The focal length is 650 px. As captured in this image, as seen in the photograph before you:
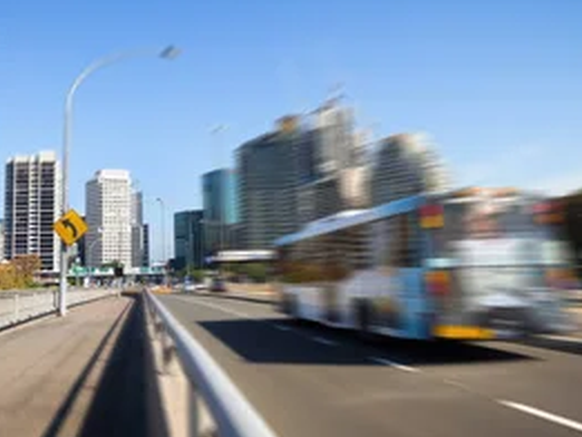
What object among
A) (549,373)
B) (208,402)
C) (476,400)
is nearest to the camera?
(208,402)

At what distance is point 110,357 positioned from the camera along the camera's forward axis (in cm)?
1400

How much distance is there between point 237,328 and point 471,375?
10849 mm

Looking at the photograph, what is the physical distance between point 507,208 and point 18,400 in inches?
346

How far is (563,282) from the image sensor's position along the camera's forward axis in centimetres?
1222

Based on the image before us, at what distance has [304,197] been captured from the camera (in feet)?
169

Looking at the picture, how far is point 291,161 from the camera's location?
60792 millimetres

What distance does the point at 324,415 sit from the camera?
25.9 feet

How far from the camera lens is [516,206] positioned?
12346mm

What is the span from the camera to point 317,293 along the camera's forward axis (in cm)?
1912

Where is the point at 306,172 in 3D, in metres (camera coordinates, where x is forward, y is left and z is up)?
(56.20, -1.06, 3.99)

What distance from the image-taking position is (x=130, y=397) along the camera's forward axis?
9368 millimetres

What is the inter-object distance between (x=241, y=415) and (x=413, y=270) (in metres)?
10.2

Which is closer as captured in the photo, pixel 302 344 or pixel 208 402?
pixel 208 402

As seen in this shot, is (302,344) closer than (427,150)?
Yes

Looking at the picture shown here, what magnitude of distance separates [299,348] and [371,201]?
28754mm

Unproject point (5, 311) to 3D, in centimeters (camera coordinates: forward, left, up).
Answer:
(2181, 1011, -331)

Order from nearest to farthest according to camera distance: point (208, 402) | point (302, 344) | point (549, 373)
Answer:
1. point (208, 402)
2. point (549, 373)
3. point (302, 344)

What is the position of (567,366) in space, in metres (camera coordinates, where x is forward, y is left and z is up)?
(11.89, -4.47, -2.42)

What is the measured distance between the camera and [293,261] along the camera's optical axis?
72.2 ft

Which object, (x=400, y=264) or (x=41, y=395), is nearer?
(x=41, y=395)

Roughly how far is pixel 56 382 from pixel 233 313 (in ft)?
65.3

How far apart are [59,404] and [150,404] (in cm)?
150
